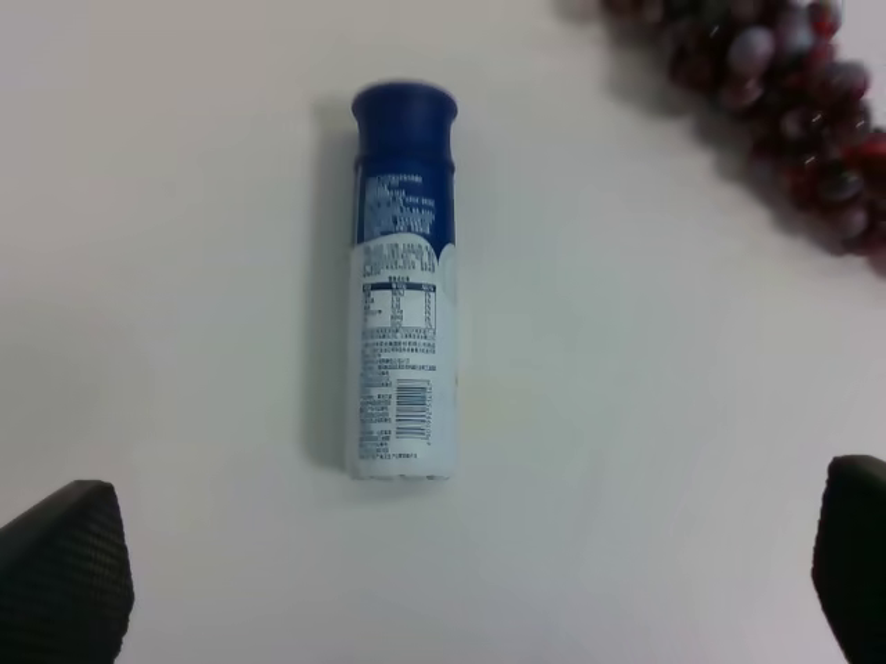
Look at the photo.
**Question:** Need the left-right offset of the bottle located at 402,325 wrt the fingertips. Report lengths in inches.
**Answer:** About 0.8 in to the left, I think.

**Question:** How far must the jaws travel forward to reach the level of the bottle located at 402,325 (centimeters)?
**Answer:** Approx. 22.6 cm.

